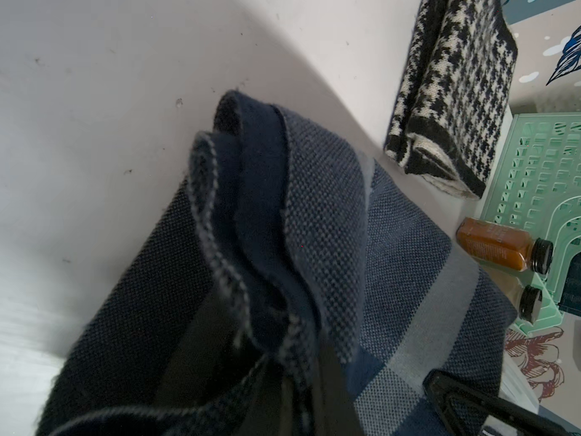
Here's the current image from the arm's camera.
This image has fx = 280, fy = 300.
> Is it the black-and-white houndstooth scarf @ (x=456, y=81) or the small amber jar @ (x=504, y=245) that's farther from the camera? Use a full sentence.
Ranking the black-and-white houndstooth scarf @ (x=456, y=81) and the small amber jar @ (x=504, y=245) by depth, the farther comes out as the small amber jar.
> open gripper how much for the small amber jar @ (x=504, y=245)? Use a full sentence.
The width across the small amber jar @ (x=504, y=245) works out to 5.1 cm.
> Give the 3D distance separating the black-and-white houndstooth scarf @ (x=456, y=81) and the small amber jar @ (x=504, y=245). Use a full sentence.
The actual distance between the black-and-white houndstooth scarf @ (x=456, y=81) and the small amber jar @ (x=504, y=245) is close to 23.8 cm.
